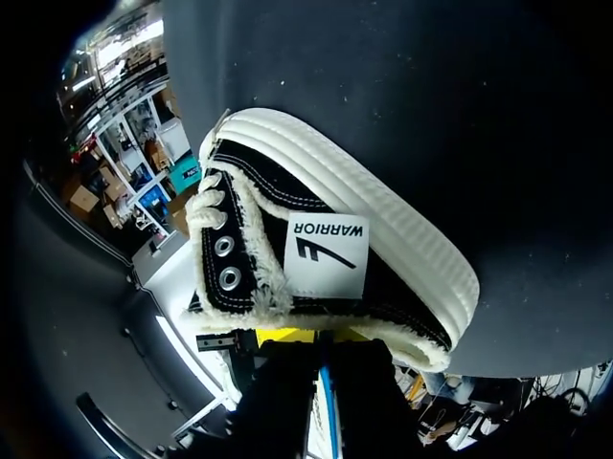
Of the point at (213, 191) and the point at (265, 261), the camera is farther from the point at (213, 191).
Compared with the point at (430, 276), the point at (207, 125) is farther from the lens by 13.8 centimetres.
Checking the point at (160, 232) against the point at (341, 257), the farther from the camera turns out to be the point at (160, 232).
